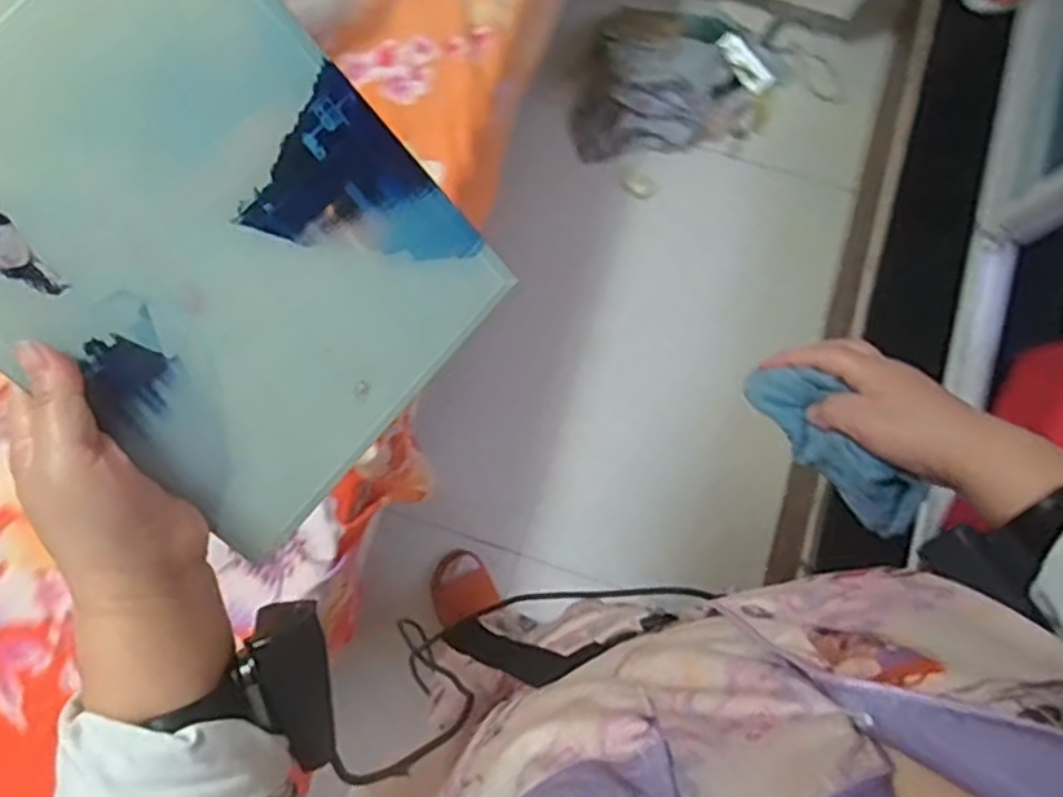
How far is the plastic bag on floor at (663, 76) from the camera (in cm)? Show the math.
Edges: (581, 83), (778, 83)
Real span ≈ 35.4 cm
Span in the image = 778 − 581 = 197 px
Focal length ≈ 810 px
Distance = focal length × real span / span in the image = 810 × 35.4 / 197 = 145.6 cm
